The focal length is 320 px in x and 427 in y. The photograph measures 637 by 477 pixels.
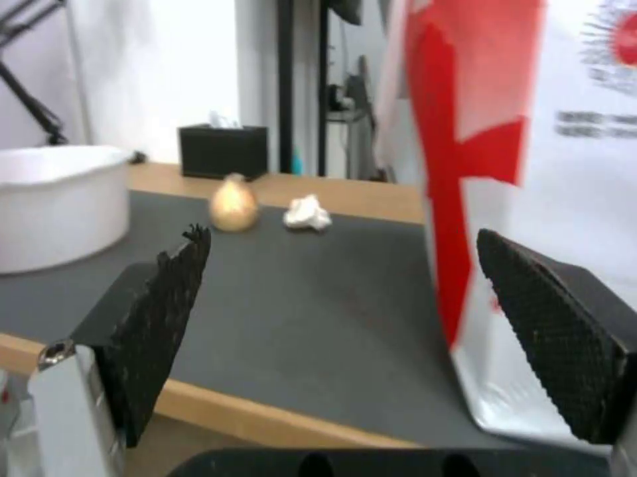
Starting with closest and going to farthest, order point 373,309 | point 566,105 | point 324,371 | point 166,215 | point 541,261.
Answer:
point 541,261 < point 566,105 < point 324,371 < point 373,309 < point 166,215

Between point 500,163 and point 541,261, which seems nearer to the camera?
point 541,261

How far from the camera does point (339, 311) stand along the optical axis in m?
0.345

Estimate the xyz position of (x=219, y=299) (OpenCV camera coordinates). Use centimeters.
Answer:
(-11.3, 5.4, 36.4)

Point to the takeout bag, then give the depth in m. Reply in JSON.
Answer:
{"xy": [531, 132], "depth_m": 0.182}

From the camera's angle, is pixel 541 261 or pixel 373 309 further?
pixel 373 309

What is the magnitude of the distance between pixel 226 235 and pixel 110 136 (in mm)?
764

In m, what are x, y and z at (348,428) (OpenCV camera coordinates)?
(0.020, 0.101, 0.225)

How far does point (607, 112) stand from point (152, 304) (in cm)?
22.1

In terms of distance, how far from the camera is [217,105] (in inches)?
36.01

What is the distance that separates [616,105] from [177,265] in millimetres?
217

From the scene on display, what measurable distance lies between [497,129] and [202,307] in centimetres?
30.5

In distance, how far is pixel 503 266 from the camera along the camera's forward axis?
4.30 inches

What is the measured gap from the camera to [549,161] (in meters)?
0.182

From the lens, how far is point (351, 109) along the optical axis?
208.6cm

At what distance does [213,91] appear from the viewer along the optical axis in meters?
0.908

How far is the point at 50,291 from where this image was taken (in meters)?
0.383

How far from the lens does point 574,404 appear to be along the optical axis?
7.9cm
